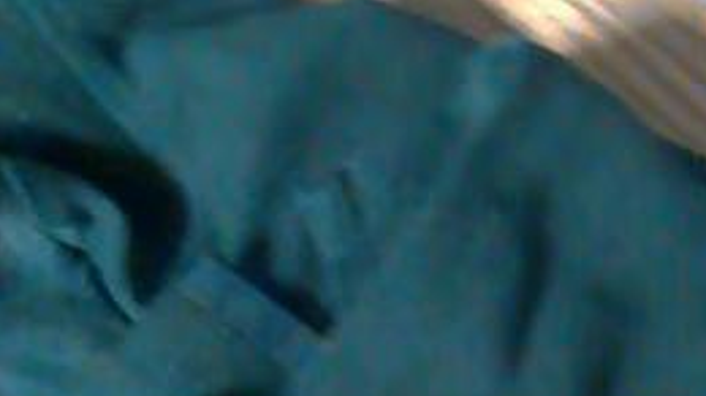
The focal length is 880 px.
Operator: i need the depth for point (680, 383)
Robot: Estimated at 19.7 cm.
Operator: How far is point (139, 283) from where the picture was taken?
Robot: Close to 22.1 cm.
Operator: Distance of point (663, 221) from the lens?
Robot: It's roughly 19.9 cm from the lens.
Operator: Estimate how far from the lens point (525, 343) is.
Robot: Point (525, 343) sits about 20.4 cm away.
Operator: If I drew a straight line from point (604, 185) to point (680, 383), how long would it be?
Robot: 4.8 cm or so.
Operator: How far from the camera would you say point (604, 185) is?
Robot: 20.4 cm.
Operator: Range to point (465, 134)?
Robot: Close to 21.1 cm.
